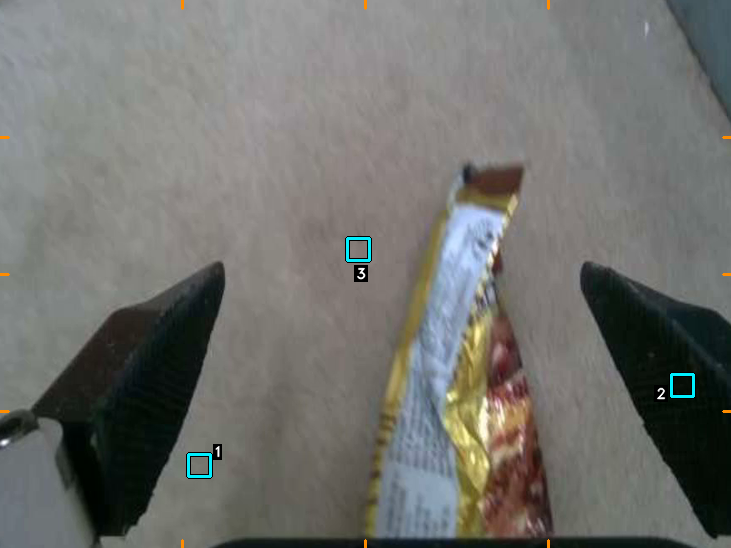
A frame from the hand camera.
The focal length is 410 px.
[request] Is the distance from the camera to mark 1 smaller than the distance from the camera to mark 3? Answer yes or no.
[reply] Yes
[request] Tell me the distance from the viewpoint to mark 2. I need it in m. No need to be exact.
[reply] Approximately 0.08 m
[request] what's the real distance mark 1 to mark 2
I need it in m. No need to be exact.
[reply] Approximately 0.17 m
